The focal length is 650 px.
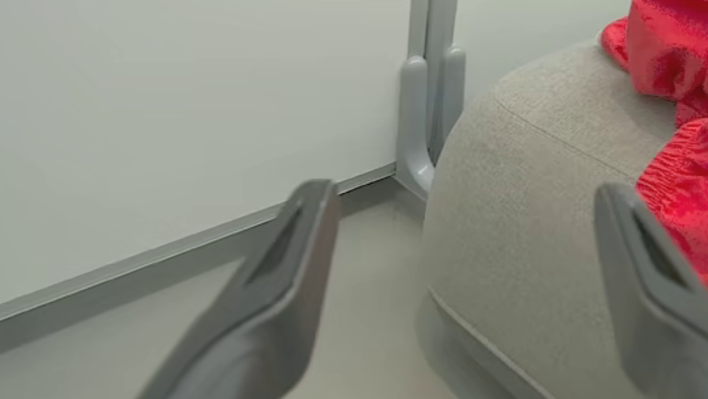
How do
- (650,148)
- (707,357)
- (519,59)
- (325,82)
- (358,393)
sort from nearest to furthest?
(707,357)
(650,148)
(358,393)
(325,82)
(519,59)

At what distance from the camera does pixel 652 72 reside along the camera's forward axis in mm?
447

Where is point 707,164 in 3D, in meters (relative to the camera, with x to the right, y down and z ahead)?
(0.145, -0.014, 0.243)

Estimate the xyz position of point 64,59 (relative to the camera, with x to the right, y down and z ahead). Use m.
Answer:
(-0.254, -0.126, 0.599)

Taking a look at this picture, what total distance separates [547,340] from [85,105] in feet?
1.549

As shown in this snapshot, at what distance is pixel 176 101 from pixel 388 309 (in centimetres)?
34.1

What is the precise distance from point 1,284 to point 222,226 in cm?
22.9

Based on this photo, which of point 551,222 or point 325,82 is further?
point 325,82

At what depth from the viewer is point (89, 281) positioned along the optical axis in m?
0.741

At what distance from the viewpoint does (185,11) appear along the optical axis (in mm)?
635

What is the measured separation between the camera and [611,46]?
543 millimetres

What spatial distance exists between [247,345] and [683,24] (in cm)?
43.5

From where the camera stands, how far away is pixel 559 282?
484mm

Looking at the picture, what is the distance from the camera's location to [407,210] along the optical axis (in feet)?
3.110

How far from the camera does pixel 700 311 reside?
0.247ft

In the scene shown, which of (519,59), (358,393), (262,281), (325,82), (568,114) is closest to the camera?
(262,281)

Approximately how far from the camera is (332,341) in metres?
0.747

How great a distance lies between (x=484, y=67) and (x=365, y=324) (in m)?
0.413

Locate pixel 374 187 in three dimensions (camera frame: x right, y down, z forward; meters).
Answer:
(0.036, -0.022, 0.995)

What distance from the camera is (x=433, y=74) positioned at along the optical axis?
2.837 feet

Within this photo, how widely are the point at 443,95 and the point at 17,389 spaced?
0.603m

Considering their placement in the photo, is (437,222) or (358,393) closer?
(437,222)
